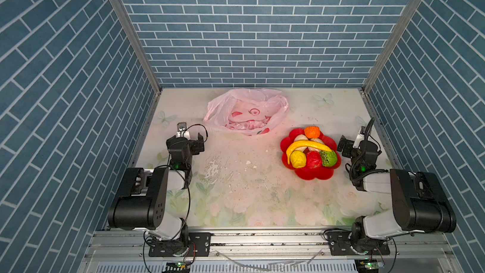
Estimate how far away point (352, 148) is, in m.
0.853
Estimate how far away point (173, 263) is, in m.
0.734
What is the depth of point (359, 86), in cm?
128.2
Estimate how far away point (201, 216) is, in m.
0.814
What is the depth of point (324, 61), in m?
1.133
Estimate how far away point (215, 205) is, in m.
0.837
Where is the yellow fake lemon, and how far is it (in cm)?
(298, 159), 89.7 cm
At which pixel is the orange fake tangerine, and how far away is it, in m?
(311, 132), 0.947 m
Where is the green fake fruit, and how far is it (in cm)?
(329, 159), 88.6 cm
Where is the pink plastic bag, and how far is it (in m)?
(248, 111), 1.131 m
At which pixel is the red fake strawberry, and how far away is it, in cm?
(313, 160), 89.4 cm
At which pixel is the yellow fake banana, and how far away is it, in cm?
(305, 143), 91.0 cm
